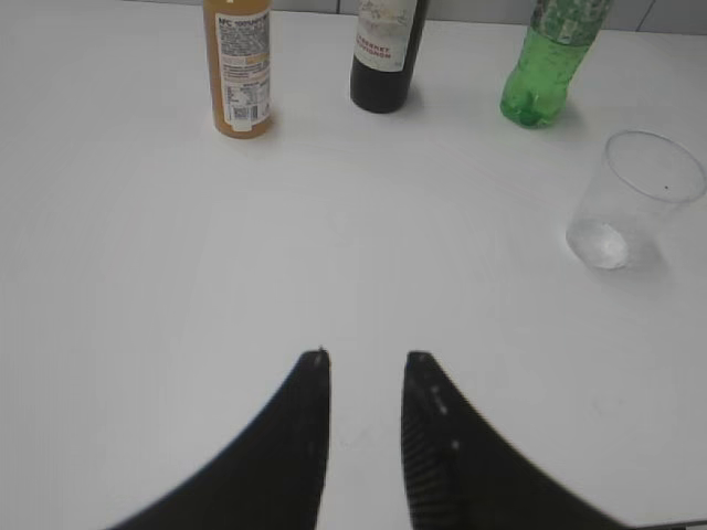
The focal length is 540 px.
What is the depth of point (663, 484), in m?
0.33
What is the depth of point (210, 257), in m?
0.39
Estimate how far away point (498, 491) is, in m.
0.07
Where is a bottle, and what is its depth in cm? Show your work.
Pixel: (563, 30)
Edges: (524, 44), (576, 68)
Apparent span = √((576 − 524)² + (68 − 44)²) = 57 px
Real span ≈ 5.2 cm
Depth = focal length × real span / apparent span = 540 × 5.2 / 57 = 49.3 cm
